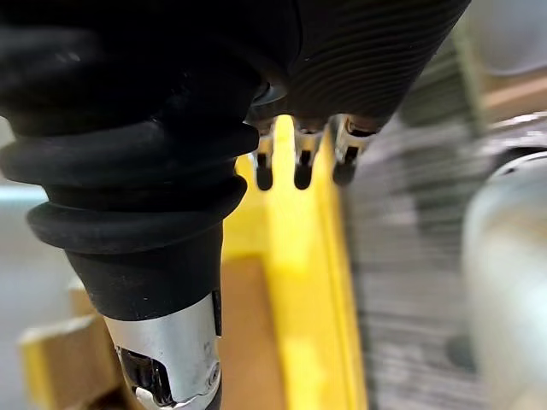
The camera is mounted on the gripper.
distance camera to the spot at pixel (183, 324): 7 cm
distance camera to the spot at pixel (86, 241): 5 cm
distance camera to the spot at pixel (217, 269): 8 cm
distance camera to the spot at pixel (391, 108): 10 cm
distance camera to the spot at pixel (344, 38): 6 cm
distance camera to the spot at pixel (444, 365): 54 cm
